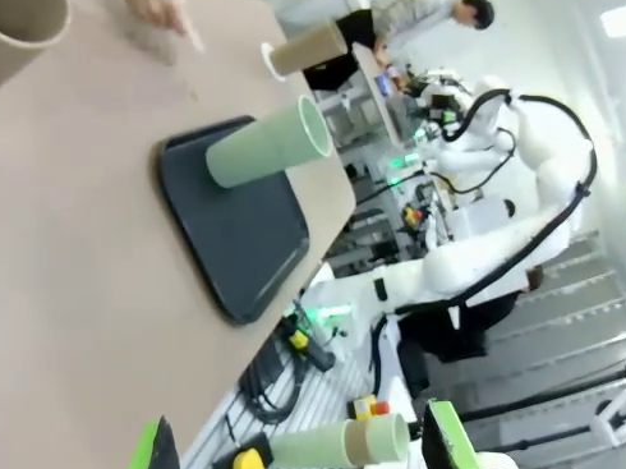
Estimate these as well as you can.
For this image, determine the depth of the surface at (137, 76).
1.8 feet.
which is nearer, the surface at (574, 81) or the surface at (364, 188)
The surface at (364, 188).
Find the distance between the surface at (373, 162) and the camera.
8.5 feet.
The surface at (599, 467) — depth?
8.3 feet.
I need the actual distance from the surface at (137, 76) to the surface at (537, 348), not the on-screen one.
14.5 feet.
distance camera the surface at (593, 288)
14.1 feet.
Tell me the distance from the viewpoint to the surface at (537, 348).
13.2 feet.
